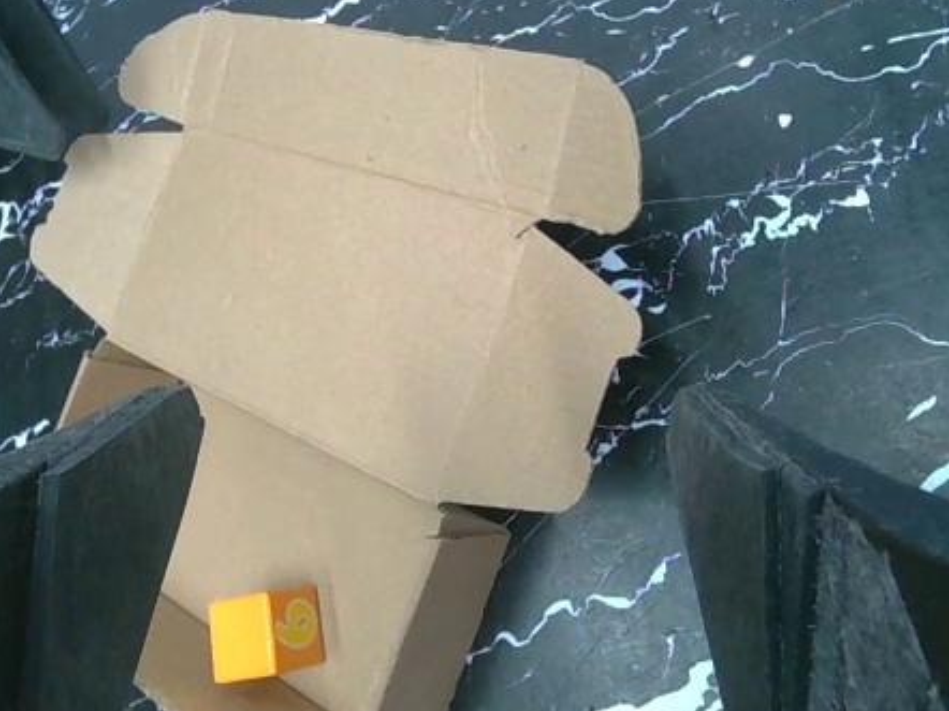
I'm curious, is the orange block at column 265, row 632 narrower than 8.5 cm? True or false?
=> true
Right or left: which way would the orange block at column 265, row 632 need to move to be horizontally centred in the frame?
=> right
If the orange block at column 265, row 632 were slid to the box at column 327, row 256, which way would it move in the image, down or up?
=> up
Right or left: which way would the box at column 327, row 256 need to move to be horizontally centred in the frame?
=> right
